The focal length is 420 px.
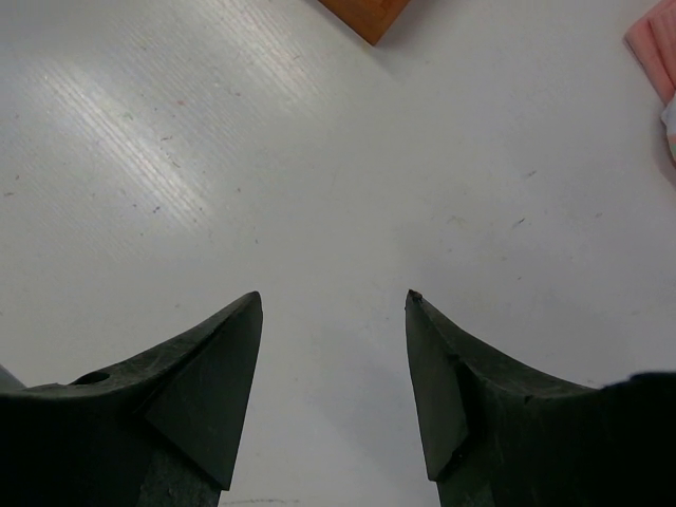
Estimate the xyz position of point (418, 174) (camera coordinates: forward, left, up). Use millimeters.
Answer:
(305, -53, 56)

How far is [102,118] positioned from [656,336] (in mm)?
454

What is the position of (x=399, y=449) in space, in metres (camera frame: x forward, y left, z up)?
(0.341, -0.044, -0.163)

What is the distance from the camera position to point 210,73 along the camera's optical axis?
0.956ft

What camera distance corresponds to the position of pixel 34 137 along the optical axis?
0.297 meters

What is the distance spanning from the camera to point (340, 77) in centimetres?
29.3

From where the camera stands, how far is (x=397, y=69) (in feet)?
0.961

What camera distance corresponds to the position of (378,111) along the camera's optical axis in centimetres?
29.8

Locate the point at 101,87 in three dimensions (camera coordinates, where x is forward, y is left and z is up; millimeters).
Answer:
(292, 174, 117)

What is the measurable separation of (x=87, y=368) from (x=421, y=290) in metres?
0.270

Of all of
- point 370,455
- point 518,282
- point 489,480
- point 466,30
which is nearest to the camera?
point 489,480

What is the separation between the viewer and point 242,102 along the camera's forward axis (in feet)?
0.968

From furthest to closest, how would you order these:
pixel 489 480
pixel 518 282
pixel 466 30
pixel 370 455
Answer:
pixel 370 455
pixel 518 282
pixel 466 30
pixel 489 480

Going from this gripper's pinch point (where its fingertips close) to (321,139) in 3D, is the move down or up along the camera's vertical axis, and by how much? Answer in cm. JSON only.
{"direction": "up", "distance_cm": 9.9}

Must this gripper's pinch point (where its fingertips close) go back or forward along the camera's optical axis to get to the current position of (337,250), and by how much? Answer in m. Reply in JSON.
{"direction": "forward", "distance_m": 0.165}

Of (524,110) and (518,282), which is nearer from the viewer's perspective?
(524,110)

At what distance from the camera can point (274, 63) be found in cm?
29.1

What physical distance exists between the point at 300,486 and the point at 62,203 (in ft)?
0.958

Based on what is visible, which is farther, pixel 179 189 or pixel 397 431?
pixel 397 431

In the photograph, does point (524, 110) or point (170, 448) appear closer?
point (170, 448)

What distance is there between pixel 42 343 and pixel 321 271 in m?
0.227

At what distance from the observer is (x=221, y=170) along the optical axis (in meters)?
0.303

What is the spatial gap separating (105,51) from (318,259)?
0.688 feet

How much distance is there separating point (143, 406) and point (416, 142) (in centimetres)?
27.1

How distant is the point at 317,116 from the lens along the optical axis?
0.976 ft

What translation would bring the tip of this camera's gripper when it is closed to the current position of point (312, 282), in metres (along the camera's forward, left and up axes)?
(0.168, 0.021, -0.005)

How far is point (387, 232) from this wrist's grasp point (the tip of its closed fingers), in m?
0.170
